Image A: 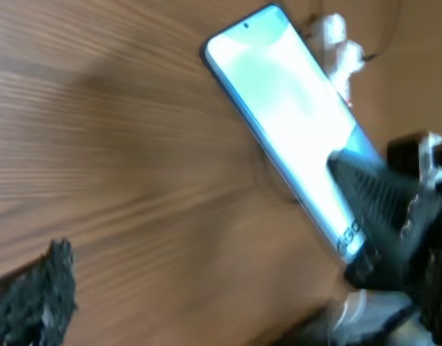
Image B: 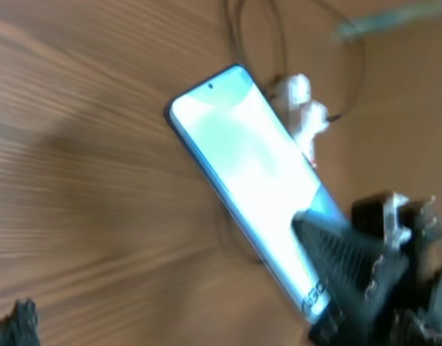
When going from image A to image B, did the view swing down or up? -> Up
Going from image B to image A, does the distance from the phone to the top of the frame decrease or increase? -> Decrease
